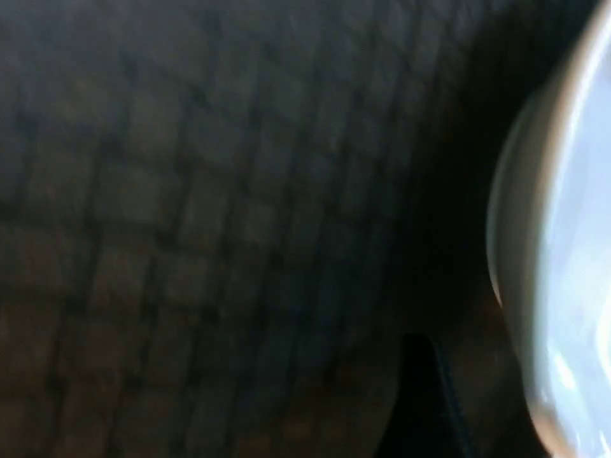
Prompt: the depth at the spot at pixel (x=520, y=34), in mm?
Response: Depth: 127 mm.

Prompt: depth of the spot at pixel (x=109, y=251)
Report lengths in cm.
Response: Looks like 8 cm.

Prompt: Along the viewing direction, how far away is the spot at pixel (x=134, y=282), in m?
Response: Estimated at 0.08 m.

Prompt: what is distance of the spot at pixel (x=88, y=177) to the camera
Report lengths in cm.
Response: Estimated at 7 cm.

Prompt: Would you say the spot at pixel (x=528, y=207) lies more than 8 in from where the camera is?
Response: no

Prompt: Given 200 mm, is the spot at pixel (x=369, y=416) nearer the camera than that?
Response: yes

